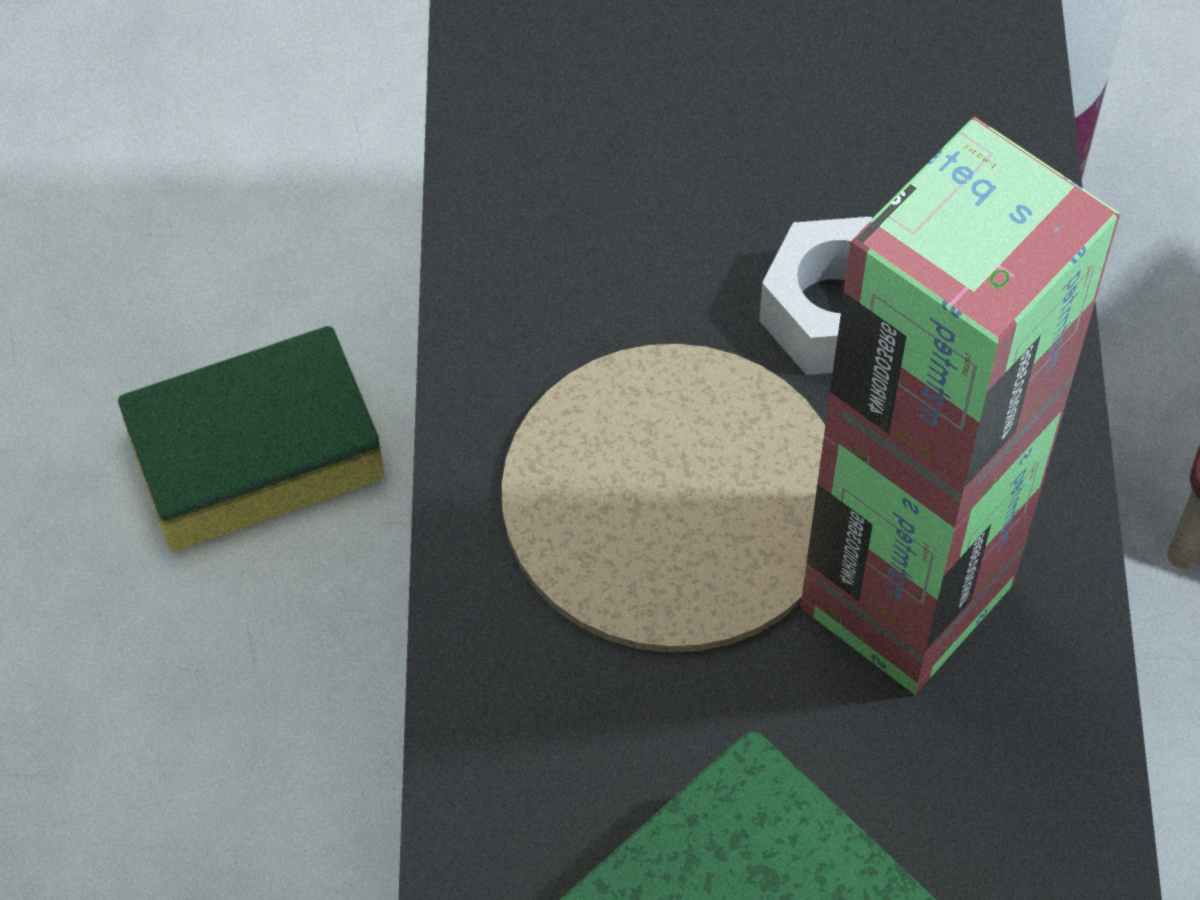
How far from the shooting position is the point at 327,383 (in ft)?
3.428

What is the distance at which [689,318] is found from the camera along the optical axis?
775 mm

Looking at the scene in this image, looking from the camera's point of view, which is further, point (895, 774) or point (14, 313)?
point (14, 313)

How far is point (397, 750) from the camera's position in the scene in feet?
3.293

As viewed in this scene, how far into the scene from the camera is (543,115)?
2.658 feet

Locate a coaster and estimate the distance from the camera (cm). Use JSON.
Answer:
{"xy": [666, 497], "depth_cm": 74.1}

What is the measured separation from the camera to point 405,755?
0.708 metres

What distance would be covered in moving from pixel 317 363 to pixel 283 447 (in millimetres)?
39

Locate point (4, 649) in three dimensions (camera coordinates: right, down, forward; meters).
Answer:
(-0.226, 0.076, 1.025)

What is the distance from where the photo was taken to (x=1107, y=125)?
1.143 m

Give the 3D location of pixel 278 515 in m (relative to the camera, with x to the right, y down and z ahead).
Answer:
(-0.125, 0.025, 1.050)

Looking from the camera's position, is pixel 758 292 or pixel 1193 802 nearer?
pixel 758 292

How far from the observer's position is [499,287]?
0.780 m

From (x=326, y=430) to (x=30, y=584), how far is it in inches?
5.07

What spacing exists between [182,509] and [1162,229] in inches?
16.47

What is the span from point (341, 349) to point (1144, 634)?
1.076 feet

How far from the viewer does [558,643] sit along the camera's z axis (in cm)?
72.4

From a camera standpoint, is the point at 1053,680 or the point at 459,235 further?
the point at 459,235
